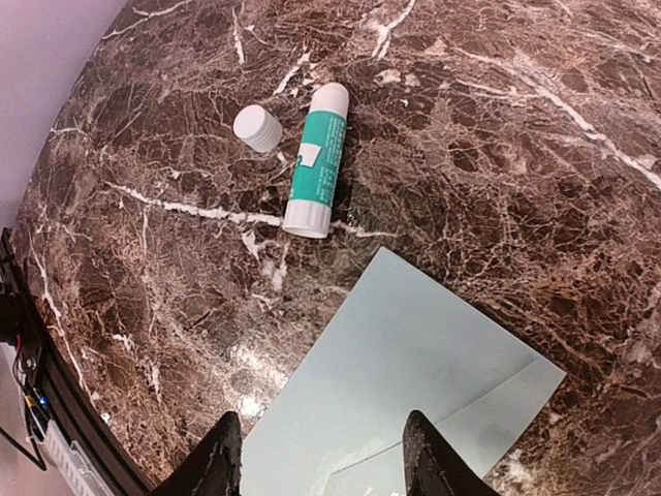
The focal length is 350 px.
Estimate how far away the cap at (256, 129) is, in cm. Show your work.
Actual size ~ 2.2 cm
Edge pixels: (247, 143), (269, 113)
Size in pixels = sqrt((269 - 247)**2 + (143 - 113)**2) = 37 px
Depth = focal length * actual size / size in pixels = 350 * 2.2 / 37 = 20.8 cm
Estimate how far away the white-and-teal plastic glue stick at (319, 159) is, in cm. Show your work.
Actual size ~ 2.2 cm
Edge pixels: (298, 155), (339, 163)
Size in pixels = sqrt((339 - 298)**2 + (163 - 155)**2) = 42 px
Depth = focal length * actual size / size in pixels = 350 * 2.2 / 42 = 18.3 cm
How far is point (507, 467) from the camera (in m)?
0.129
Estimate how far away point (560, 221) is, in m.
0.142
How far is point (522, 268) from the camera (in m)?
0.146
